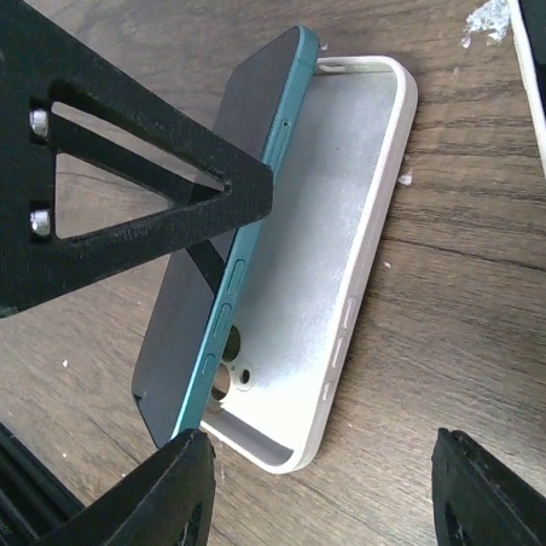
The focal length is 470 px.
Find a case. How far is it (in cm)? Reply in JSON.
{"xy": [313, 256], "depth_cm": 18.5}
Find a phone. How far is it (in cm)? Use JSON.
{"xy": [187, 332], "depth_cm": 15.6}
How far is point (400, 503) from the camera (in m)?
0.155
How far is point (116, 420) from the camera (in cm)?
25.4
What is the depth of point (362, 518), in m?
0.163
